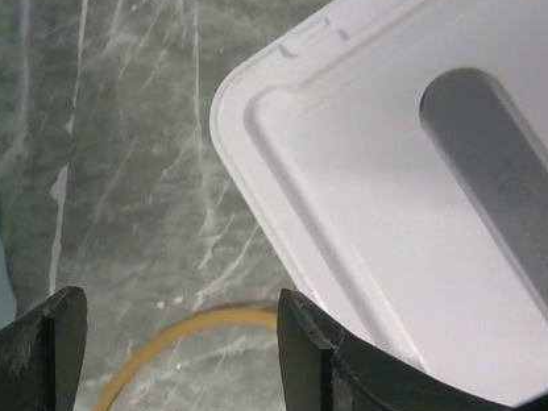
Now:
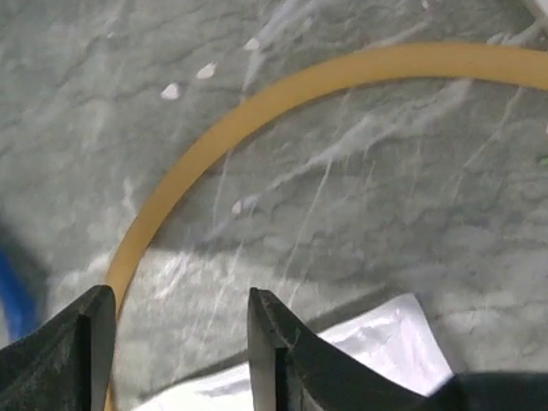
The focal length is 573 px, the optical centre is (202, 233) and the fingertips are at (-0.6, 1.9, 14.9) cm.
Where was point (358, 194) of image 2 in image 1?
[235, 373]
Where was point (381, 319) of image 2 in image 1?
out of view
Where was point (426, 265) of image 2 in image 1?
out of view
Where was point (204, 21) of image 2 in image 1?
[181, 278]
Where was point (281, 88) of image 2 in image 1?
[209, 314]
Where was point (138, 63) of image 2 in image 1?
[150, 289]
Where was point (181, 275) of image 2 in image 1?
[145, 394]
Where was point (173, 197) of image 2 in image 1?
[149, 353]
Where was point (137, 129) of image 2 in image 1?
[142, 317]
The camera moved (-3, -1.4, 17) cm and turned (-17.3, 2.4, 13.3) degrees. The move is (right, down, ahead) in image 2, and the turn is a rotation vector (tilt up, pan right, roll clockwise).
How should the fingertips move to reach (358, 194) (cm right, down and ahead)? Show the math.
In image 1: (235, 373)
Lens distortion: small
Corrected for the turn = (235, 373) rotated by (17.3, -2.4, -13.3) degrees = (221, 190)
Disparity in x = 221 - 358 = -137 px
Pixels from centre = 221 - 202 = 19 px
Depth = (focal length * move right - pixels from centre * move ahead) / disparity = (573 * (-3) - 19 * 17) / (-137) = (-1719 - 323) / (-137) = -2042 / (-137) = 14.9 cm
Right of the camera = (x - centre x) * depth / focal length = (358 - 202) * 14.9 / 573 = 4.1 cm
Down from the camera = (y - centre y) * depth / focal length = (194 - 233) * 14.9 / 573 = -1.0 cm
From the fingertips = (right, down, depth) - fingertips = (4.1, -1.0, 14.9) - (-0.6, 1.9, 14.9) = (4.7, -2.9, 0.0) cm
Between the fingers? no
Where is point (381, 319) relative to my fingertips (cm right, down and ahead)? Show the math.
In image 1: out of view, so can't triangulate
Estimated depth ~ 15.6 cm
Right of the camera = (x - centre x) * depth / focal length = (381 - 202) * 15.6 / 573 = 4.9 cm
Down from the camera = (y - centre y) * depth / focal length = (319 - 233) * 15.6 / 573 = 2.3 cm
From the fingertips = (right, down, depth) - fingertips = (4.9, 2.3, 15.6) - (-0.6, 1.9, 14.9) = (5.5, 0.4, 0.7) cm
Between the fingers? no
